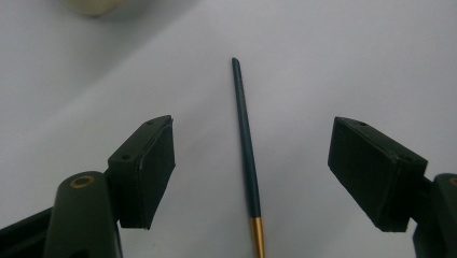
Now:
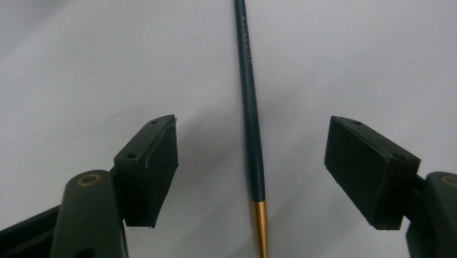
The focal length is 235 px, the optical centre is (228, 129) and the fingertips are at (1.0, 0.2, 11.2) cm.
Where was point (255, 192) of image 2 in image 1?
[252, 208]
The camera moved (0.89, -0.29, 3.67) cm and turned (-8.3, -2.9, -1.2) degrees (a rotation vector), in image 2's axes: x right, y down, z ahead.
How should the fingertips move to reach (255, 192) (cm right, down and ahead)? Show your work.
Same point in image 1: (252, 208)
Lens distortion: small
Without the rotation = (252, 208) rotated by (8.3, 2.9, 1.2) degrees = (262, 173)
Parallax in y = 173 - 192 = -19 px
Pixels from centre = 173 - 129 = 44 px
Depth = (focal length * move down - pixels from centre * move ahead) / parallax = (235 * (-0.29) - 44 * 3.67) / (-19) = (-68.15 - 161.48) / (-19) = -229.63 / (-19) = 12.1 cm
Right of the camera = (x - centre x) * depth / focal length = (255 - 228) * 12.1 / 235 = 1.4 cm
Down from the camera = (y - centre y) * depth / focal length = (192 - 129) * 12.1 / 235 = 3.2 cm
Offset = (right, down, depth) - fingertips = (1.4, 3.2, 12.1) - (1.0, 0.2, 11.2) = (0.4, 3.0, 0.9) cm
Between the fingers? no
